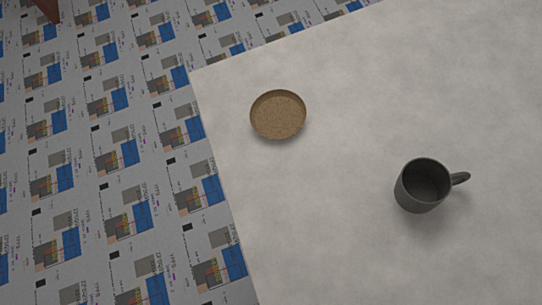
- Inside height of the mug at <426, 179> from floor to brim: 0.066 meters
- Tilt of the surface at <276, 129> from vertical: 90°
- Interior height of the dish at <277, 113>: 0.013 meters
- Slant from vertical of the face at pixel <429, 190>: 90°
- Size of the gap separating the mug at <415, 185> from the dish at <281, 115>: 0.195 meters
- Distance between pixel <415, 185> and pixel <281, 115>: 0.278 meters
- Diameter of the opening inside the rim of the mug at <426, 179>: 0.072 meters
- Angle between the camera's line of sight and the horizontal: 65°
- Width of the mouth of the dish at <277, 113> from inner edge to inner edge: 0.109 meters
